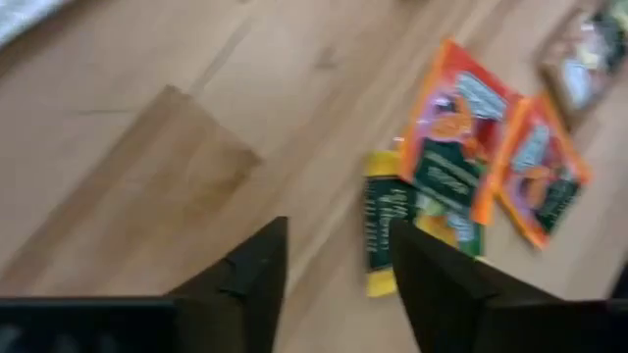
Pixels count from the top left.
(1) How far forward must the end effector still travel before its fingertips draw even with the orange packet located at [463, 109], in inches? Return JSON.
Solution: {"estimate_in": 2.8}
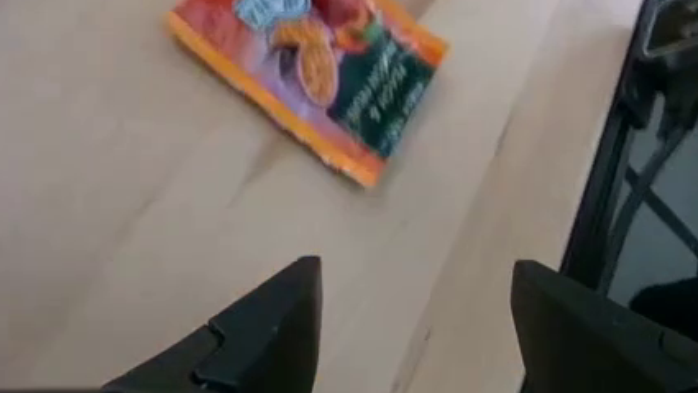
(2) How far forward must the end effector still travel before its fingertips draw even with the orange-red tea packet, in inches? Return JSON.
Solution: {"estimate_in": 2.8}
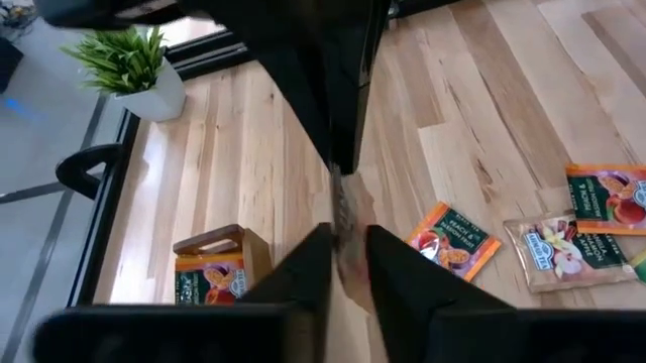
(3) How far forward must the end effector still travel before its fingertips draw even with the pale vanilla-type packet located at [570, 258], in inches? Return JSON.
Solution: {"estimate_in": 5.3}
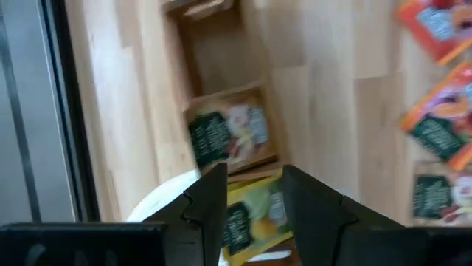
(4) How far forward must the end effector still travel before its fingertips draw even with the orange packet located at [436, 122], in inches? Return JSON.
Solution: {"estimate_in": 4.3}
